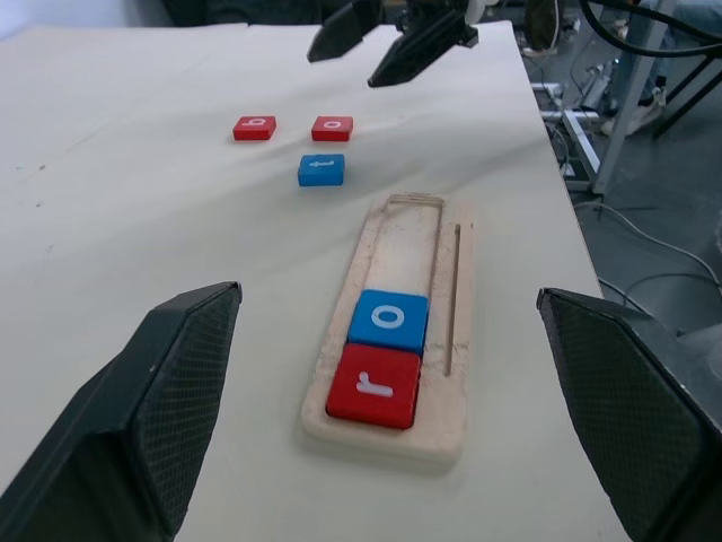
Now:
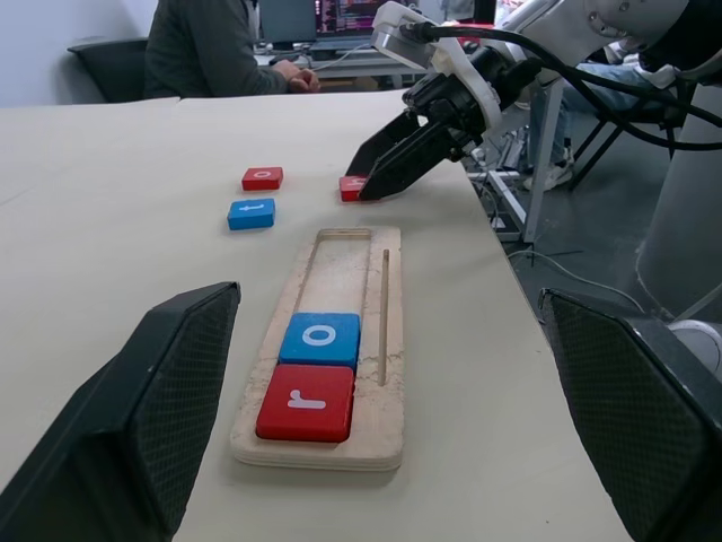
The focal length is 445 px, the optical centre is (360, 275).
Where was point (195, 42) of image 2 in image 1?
out of view
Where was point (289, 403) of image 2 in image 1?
[357, 386]
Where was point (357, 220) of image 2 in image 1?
[429, 184]
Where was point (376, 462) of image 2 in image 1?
[437, 453]
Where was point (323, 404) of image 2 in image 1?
[389, 391]
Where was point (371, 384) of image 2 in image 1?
[436, 373]
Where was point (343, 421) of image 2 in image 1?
[408, 410]
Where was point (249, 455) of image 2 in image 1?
[319, 431]
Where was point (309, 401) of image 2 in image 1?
[377, 386]
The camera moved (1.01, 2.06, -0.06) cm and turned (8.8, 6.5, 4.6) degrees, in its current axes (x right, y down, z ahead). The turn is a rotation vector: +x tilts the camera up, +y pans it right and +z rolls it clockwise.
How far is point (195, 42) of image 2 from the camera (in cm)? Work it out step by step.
Match in image 1: out of view, so can't triangulate
Depth ≈ 88.9 cm
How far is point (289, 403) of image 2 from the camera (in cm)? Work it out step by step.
Match in image 1: (357, 386)
Lens distortion: small
With the camera's turn undone = (357, 386) rotated by (-8.8, -6.5, -4.6) degrees = (317, 465)
Disparity in y = 465 - 403 = 62 px
Pixels from centre = 465 - 275 = 190 px
Depth = (focal length * move down - pixels from centre * move ahead) / disparity = (445 * 2.06 - 190 * (-0.06)) / 62 = (916.7 - (-11.4)) / 62 = 928.1 / 62 = 15.0 cm
